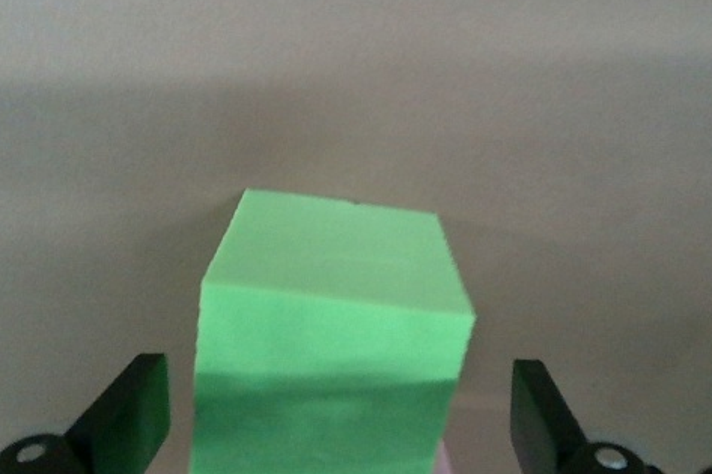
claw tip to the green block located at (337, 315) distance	5.4 cm
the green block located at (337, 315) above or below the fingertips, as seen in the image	above
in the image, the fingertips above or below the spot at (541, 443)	above
